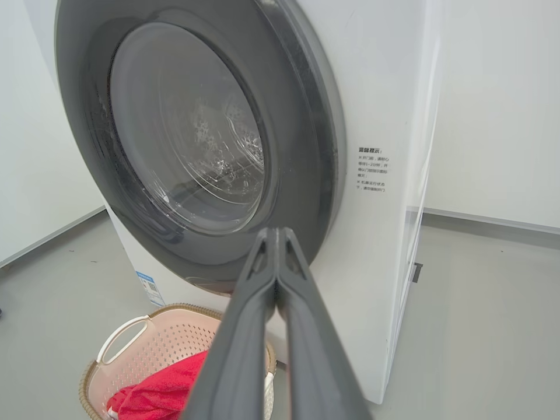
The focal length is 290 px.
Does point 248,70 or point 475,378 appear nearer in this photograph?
point 248,70

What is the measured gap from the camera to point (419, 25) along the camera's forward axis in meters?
0.224

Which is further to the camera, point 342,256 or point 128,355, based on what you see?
point 128,355

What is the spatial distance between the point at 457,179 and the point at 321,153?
71.5 cm

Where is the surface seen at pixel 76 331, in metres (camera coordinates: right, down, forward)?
(-0.527, 0.312, 0.679)

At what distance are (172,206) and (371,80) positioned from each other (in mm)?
336

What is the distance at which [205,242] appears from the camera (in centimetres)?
42.6

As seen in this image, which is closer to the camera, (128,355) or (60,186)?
(128,355)

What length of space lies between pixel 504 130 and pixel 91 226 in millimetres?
1525

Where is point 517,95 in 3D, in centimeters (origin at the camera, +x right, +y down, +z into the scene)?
(54.2, -26.1, 68.6)

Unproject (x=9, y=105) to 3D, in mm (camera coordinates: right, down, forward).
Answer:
(-910, -355, 907)

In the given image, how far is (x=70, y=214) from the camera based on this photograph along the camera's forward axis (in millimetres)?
1076

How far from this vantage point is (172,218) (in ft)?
1.469

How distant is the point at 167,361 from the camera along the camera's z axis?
0.514 metres

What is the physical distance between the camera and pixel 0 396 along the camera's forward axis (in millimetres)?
517

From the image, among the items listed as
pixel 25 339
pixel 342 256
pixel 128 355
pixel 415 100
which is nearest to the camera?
pixel 415 100

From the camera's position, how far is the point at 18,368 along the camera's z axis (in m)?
0.584

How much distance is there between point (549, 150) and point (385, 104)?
71.9 cm

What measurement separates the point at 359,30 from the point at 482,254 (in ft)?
2.479

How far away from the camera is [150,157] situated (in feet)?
1.427

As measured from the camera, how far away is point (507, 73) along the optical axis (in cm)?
67.6

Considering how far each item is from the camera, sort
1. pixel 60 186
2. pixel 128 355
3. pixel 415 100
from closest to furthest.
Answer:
pixel 415 100 < pixel 128 355 < pixel 60 186

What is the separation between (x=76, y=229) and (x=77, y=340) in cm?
76.9
